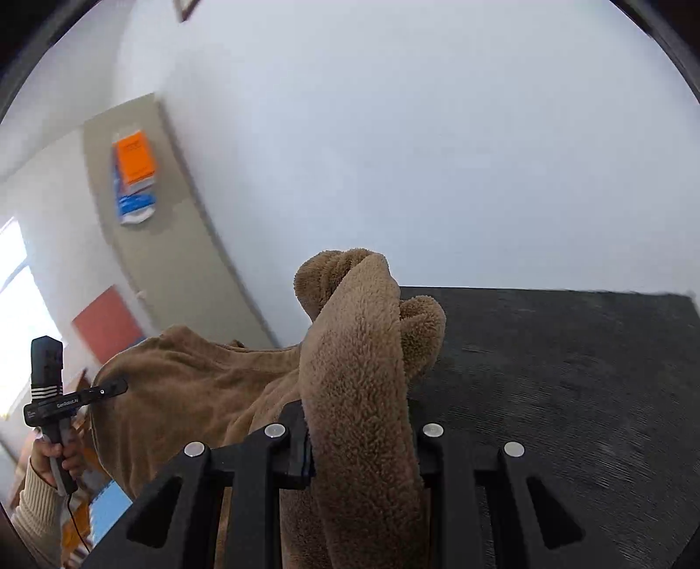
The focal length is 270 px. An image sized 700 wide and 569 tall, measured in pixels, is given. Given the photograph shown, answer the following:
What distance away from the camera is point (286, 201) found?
27.18 inches

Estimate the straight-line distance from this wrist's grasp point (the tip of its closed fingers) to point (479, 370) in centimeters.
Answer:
26.8

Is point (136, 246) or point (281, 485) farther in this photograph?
point (136, 246)

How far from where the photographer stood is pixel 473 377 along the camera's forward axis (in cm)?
32.1

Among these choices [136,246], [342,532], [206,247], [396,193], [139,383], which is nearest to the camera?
[342,532]

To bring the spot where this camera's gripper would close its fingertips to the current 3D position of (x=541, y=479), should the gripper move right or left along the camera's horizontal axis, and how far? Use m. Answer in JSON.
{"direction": "right", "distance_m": 0.050}

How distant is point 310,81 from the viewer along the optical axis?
432 mm

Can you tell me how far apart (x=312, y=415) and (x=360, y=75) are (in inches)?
22.46

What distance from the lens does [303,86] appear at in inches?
17.68

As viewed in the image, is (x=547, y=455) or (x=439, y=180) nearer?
(x=547, y=455)

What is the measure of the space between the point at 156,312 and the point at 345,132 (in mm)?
955

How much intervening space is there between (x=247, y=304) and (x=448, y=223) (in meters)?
0.982

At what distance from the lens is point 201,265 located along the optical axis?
1002 mm

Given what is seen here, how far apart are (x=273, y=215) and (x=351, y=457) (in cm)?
79.2

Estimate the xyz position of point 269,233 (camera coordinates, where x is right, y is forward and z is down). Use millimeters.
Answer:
(-266, 811, -232)

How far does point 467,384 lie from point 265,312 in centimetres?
97.2

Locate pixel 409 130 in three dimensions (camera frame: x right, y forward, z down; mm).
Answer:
(105, 411, -324)

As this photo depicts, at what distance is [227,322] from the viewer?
43.92 inches

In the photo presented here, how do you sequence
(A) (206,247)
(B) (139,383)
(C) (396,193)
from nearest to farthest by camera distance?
1. (B) (139,383)
2. (C) (396,193)
3. (A) (206,247)

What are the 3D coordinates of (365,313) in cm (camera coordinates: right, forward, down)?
(0.5, 9.0, 0.3)

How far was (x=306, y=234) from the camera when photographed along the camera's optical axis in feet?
2.360

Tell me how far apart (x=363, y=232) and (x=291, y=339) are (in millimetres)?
686

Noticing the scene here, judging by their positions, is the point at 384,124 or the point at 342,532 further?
the point at 384,124

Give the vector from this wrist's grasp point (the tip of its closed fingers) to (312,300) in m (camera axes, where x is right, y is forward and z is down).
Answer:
(-0.023, 0.016, -0.040)

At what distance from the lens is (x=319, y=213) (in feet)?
2.137

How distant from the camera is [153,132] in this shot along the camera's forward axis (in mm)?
737

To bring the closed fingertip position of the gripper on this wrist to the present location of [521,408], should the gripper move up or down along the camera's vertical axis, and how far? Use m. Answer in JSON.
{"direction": "down", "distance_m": 0.080}
